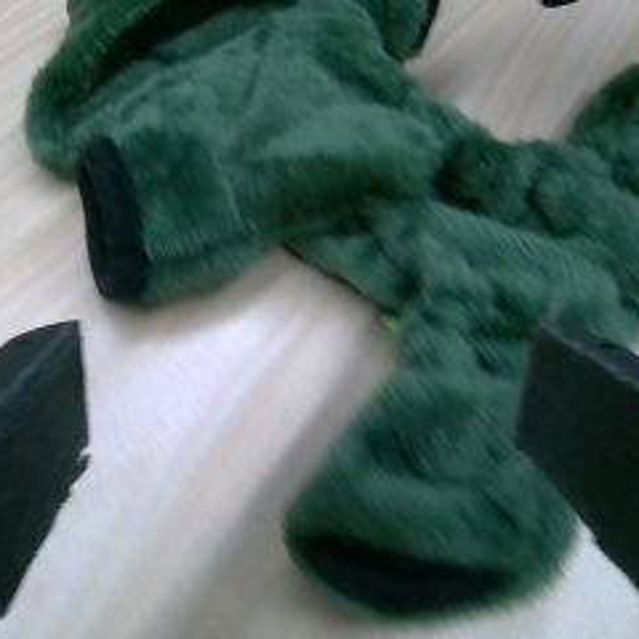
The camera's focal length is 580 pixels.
Prompt: I'd like the real length of the black cuff seen at (118, 256), please. (in mm)
Response: 48 millimeters.

Prompt: Estimate the distance from the camera to the green fuzzy cloth. (in mm)
Response: 179 millimeters.

